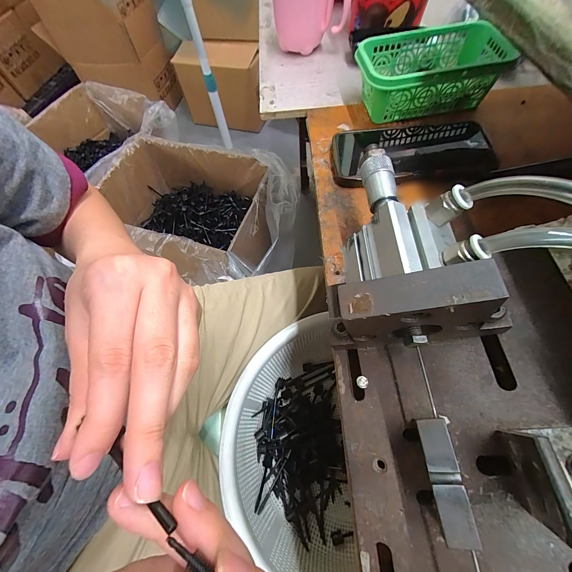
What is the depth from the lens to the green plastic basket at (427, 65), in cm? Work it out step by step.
Edge pixels: (361, 81), (520, 56)
Actual size across the view ≈ 19.4 cm
Size in the image = √((520 − 361)² + (81 − 56)²) = 161 px
Focal length ≈ 270 px
Depth = focal length × actual size ÷ size in the image = 270 × 19.4 ÷ 161 = 32.5 cm
